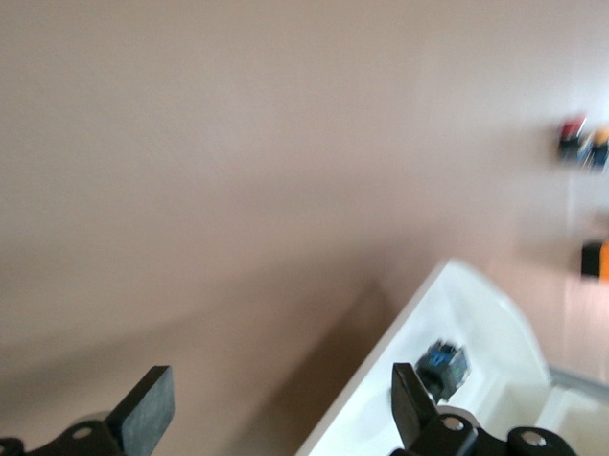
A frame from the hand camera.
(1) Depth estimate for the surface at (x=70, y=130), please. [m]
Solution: around 0.263 meters
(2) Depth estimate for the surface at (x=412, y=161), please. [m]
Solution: around 0.459 meters
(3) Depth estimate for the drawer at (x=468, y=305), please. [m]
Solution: around 0.421 meters
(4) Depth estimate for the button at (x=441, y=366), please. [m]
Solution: around 0.389 meters
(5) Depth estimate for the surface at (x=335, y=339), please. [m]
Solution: around 0.417 meters
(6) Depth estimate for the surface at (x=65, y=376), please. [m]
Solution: around 0.274 meters
